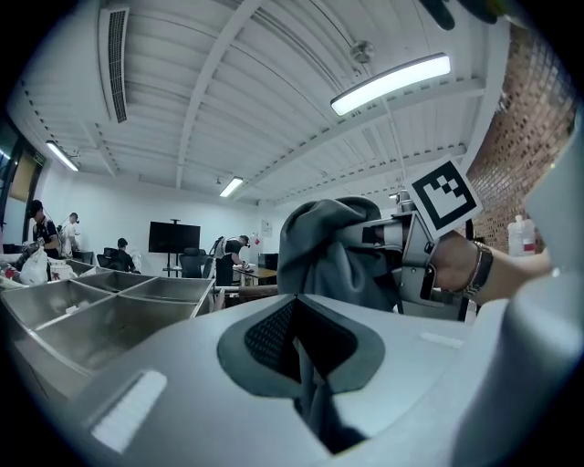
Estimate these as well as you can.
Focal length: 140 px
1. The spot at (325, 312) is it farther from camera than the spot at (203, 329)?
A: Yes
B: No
A
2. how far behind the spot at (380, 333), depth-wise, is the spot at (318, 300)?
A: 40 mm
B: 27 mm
A
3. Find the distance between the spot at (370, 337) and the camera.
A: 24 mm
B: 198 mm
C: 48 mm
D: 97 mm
C
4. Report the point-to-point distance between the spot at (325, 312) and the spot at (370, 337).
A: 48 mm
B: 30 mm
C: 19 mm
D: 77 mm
B
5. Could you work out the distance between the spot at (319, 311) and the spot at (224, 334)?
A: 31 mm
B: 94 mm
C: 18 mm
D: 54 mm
D
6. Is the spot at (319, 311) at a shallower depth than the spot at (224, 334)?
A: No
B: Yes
A
